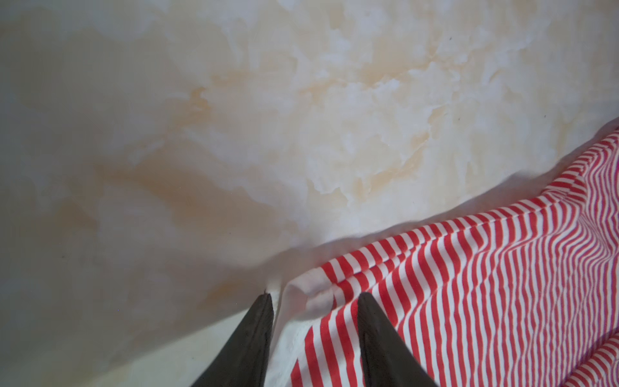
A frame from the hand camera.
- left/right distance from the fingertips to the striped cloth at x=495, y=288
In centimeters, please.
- 14.3cm right
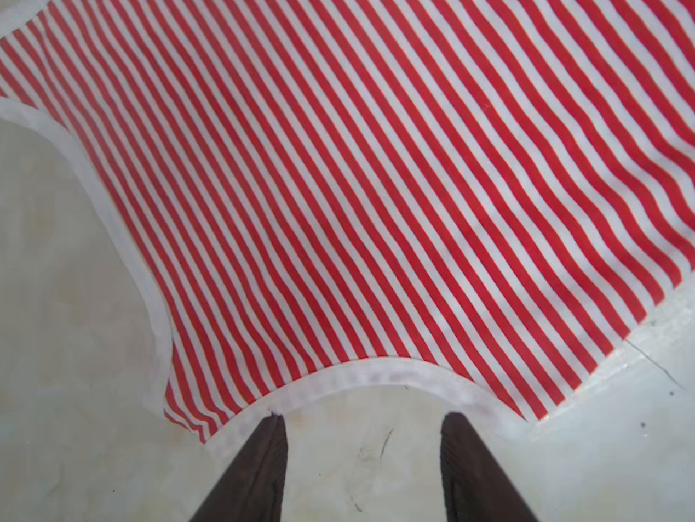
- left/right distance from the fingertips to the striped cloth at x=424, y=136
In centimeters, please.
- 3.6cm right
